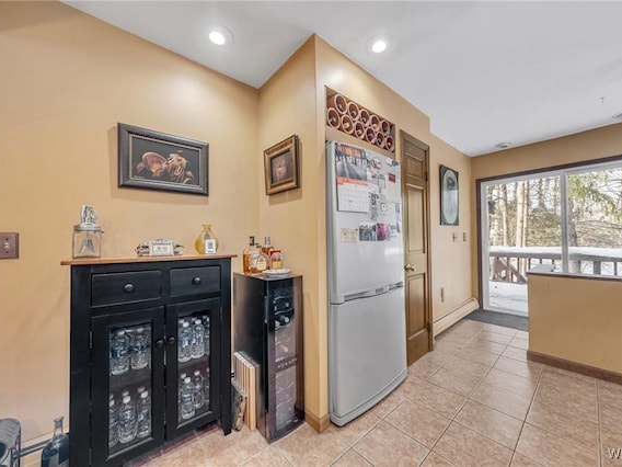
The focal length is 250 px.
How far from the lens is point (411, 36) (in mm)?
1681

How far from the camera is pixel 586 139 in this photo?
3024mm

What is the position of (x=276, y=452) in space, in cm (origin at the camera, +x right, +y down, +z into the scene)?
(-19, 126, 148)

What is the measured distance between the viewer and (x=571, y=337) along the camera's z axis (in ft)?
7.31

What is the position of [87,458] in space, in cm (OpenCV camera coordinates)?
(-106, 108, 127)

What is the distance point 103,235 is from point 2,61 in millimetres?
970

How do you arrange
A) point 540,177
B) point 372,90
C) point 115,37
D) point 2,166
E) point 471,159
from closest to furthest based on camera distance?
point 2,166 → point 115,37 → point 372,90 → point 540,177 → point 471,159

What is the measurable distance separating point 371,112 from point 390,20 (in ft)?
2.02

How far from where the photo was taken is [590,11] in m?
1.44

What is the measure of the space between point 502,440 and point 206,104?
9.81 feet

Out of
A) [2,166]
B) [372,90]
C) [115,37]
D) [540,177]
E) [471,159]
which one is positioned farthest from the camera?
[471,159]

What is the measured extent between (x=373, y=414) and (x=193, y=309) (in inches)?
55.5

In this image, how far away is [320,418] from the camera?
161 cm

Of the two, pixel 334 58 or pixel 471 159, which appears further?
pixel 471 159

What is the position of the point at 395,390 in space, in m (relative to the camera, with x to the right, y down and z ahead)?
(0.69, 1.27, 2.01)

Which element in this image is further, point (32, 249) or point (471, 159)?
point (471, 159)

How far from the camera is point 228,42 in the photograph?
1.74 metres

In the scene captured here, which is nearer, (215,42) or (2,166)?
(2,166)

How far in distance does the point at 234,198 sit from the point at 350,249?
105cm

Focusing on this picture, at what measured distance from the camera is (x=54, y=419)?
147cm

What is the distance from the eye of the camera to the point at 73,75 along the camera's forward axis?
1.55 m

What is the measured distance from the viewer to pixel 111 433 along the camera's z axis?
4.52 ft

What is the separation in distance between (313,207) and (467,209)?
3.51 metres
